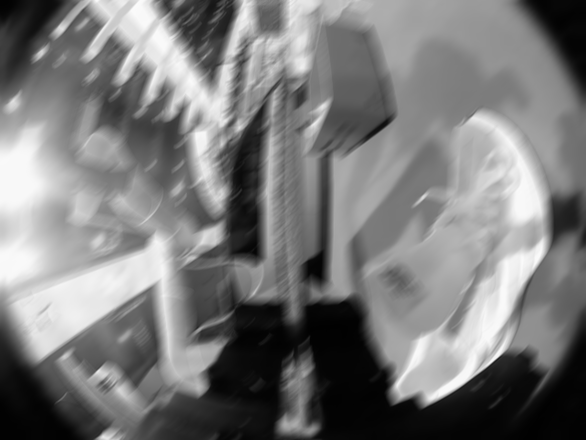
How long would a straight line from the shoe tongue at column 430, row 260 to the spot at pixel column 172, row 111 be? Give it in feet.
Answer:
23.7 feet.
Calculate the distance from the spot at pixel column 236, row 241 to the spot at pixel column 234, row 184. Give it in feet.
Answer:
2.7 feet.
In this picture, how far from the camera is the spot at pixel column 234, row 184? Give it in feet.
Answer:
8.9 feet.
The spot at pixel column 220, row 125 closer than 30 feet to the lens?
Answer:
Yes.
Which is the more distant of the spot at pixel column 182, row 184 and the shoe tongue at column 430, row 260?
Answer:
The spot at pixel column 182, row 184.
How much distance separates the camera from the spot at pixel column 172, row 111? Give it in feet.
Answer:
16.0 feet.
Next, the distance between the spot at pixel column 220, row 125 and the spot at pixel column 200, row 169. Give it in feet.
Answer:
6.7 feet.
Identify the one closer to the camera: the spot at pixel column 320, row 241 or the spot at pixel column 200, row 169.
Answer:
The spot at pixel column 320, row 241.
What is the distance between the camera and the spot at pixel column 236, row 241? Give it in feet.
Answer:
9.0 feet.
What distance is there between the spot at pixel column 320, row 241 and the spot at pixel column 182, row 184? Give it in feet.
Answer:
19.4 feet.
